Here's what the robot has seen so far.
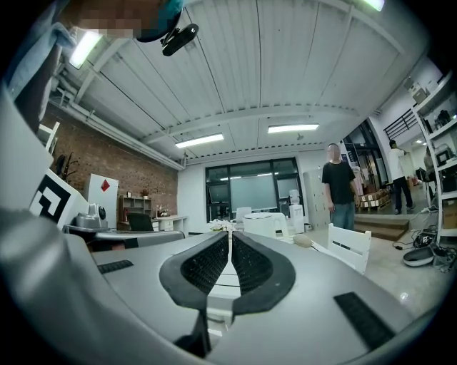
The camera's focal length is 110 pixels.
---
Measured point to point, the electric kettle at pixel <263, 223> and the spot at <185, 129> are 2.38 m apart.
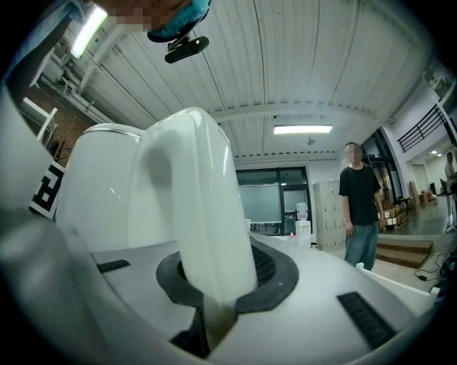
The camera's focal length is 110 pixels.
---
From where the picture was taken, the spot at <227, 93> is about 1.46 m away.
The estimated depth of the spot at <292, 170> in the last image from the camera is 3.39 m.
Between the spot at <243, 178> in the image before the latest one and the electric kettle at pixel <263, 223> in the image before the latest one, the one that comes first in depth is the electric kettle at pixel <263, 223> in the image before the latest one.
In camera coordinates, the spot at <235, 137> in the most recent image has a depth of 2.57 m.
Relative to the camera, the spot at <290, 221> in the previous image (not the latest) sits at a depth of 2.83 m.
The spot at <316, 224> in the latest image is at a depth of 2.45 m.
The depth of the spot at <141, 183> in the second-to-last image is 2.47 m.
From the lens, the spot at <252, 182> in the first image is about 3.86 m away.
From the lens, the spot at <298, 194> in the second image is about 3.10 m away.
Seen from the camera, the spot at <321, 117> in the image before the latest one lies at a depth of 1.94 m.
